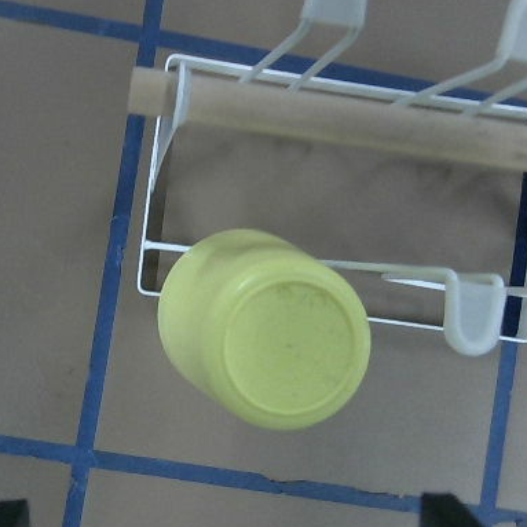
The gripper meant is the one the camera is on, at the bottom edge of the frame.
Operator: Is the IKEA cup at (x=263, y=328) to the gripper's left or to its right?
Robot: right
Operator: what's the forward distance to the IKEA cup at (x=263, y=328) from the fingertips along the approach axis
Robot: 49 mm
